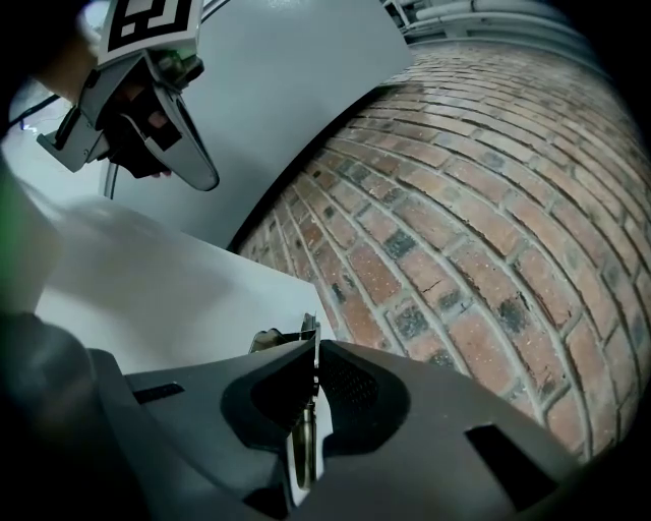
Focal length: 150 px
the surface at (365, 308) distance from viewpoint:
23 centimeters
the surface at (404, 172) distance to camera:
25 centimeters
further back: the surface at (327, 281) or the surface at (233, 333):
The surface at (327, 281)
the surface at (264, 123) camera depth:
35 centimeters
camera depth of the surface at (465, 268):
16 centimeters
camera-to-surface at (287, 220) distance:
47 centimeters
